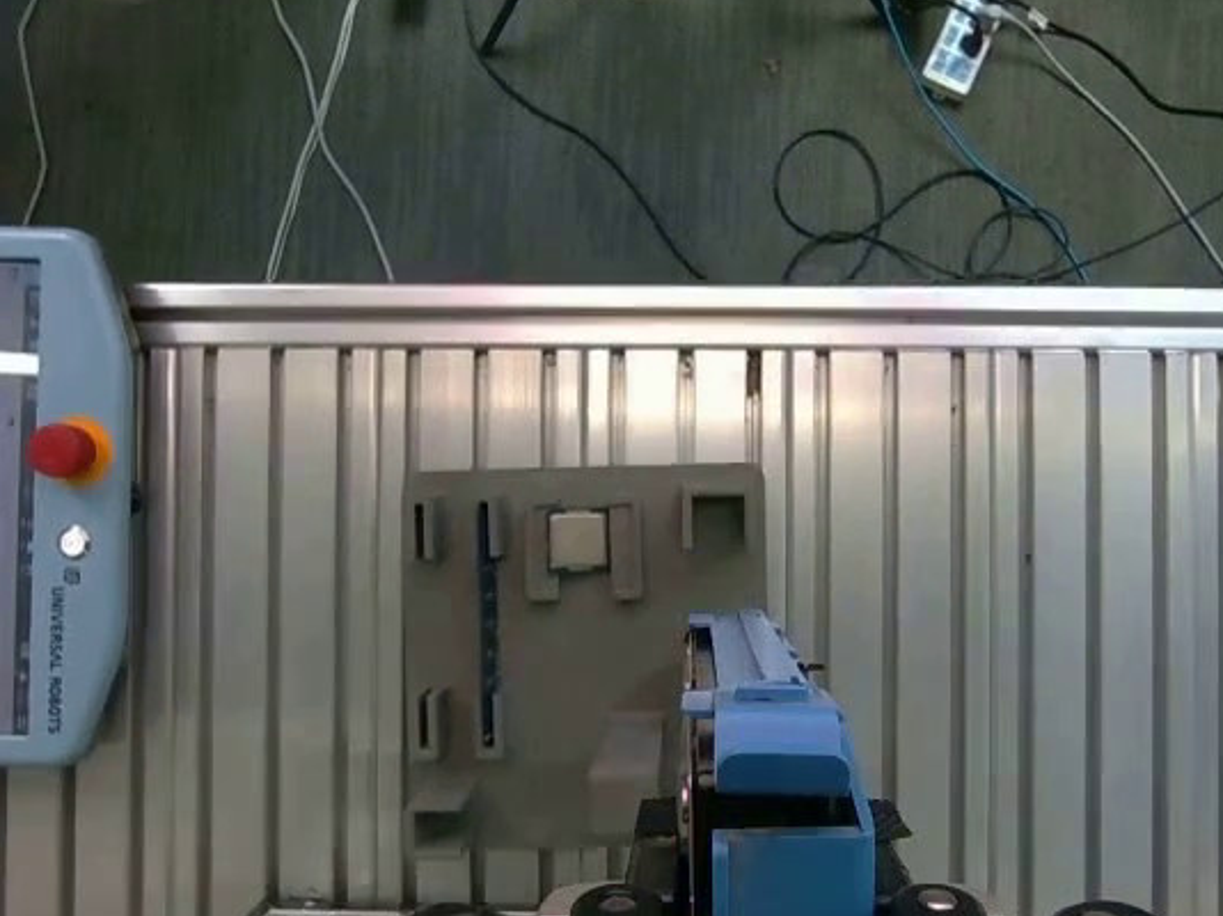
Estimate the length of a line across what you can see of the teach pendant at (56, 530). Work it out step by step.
Real size: about 29.4 cm
Endpoints: (56, 230), (56, 766)
Size in pixels = 766 - 230 = 536 px
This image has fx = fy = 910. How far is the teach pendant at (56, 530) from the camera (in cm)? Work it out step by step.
Depth = focal length * real size / size in pixels = 910 * 29.4 / 536 = 49.9 cm
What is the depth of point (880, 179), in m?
1.39
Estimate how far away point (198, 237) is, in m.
1.38
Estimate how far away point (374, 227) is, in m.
1.38
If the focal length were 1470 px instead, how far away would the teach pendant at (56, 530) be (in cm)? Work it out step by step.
Depth = focal length * real size / size in pixels = 1470 * 29.4 / 536 = 80.6 cm
